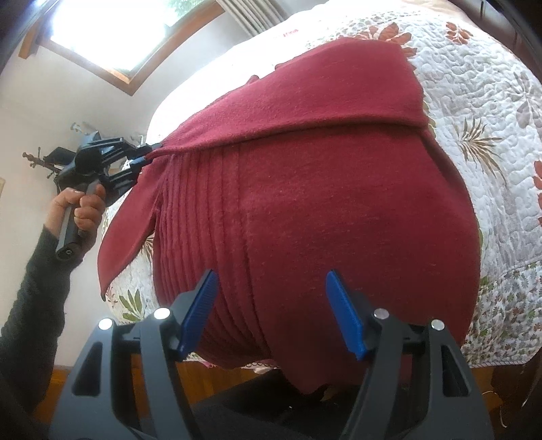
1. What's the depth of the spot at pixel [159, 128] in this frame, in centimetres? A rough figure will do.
109 centimetres
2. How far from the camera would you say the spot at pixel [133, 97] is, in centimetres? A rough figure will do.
160 centimetres
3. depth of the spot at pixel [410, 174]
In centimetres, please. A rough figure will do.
17 centimetres
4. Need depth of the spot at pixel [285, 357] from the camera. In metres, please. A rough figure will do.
0.20 metres
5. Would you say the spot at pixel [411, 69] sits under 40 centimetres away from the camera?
yes
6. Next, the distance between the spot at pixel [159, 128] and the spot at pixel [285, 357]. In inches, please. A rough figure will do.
54 inches
